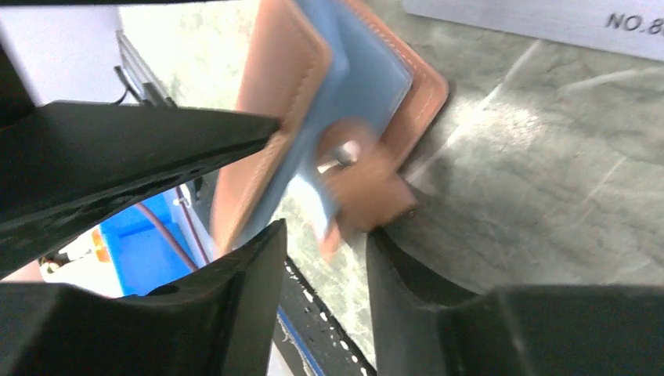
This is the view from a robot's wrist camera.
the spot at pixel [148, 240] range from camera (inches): 22.9
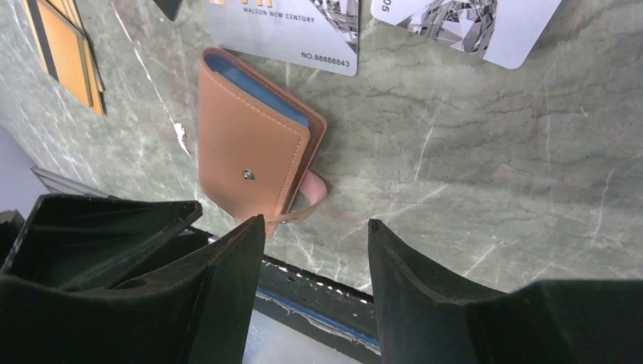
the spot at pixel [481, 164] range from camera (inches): 5.5
